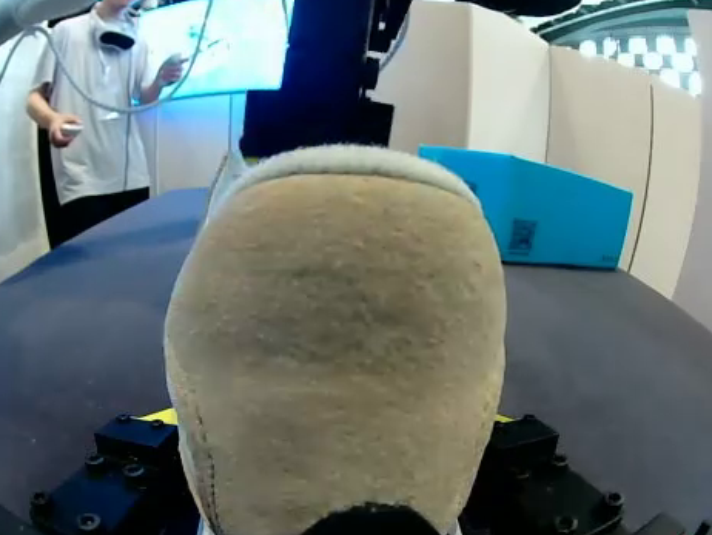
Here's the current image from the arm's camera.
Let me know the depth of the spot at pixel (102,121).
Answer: Estimated at 74 cm.
